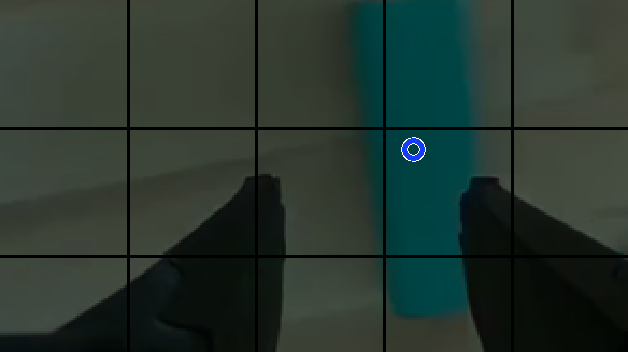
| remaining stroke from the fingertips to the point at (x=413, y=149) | 3.6 cm |
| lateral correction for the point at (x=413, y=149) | right |
